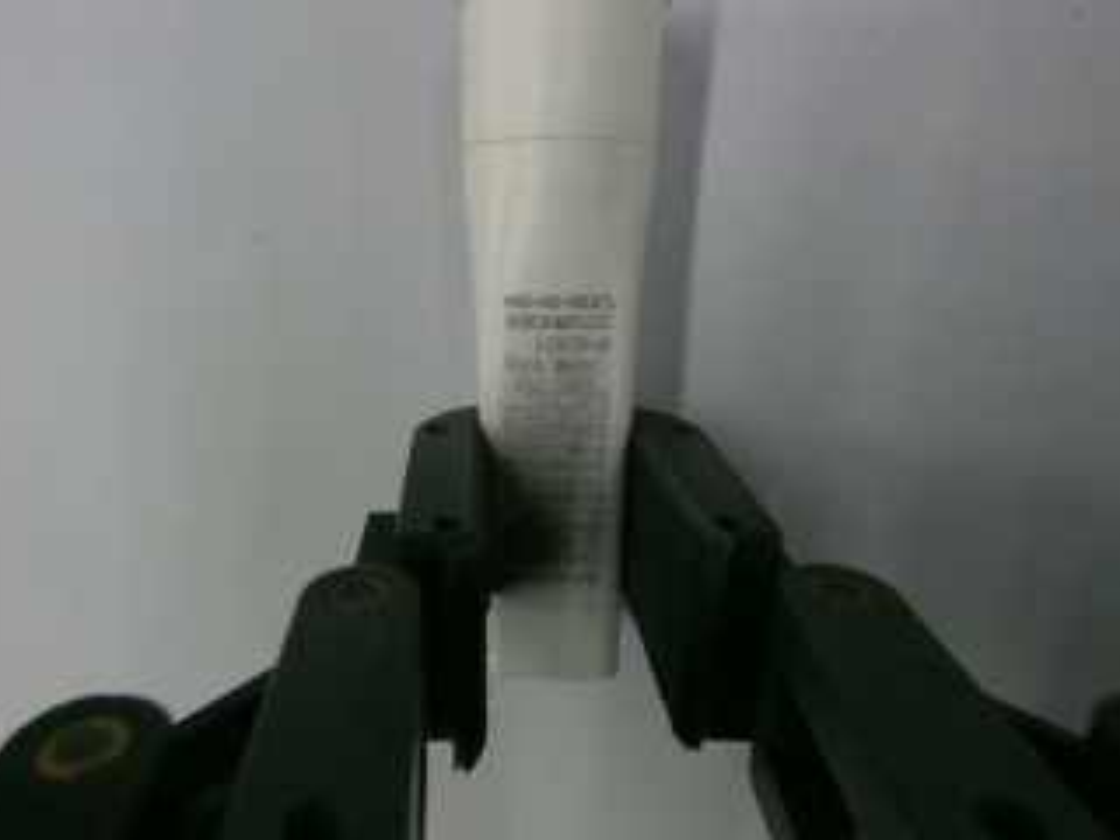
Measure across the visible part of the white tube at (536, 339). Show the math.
Actual size ~ 1.8 cm
Edge pixels: (477, 339), (635, 339)
Apparent size = 635 - 477 = 158 px
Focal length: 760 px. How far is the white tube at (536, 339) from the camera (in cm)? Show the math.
Depth = focal length * actual size / apparent size = 760 * 1.8 / 158 = 8.7 cm
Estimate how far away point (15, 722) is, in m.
0.198
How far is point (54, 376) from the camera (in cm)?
16.5
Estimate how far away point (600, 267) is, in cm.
8.5
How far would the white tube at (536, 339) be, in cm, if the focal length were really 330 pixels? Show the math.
Depth = focal length * actual size / apparent size = 330 * 1.8 / 158 = 3.8 cm
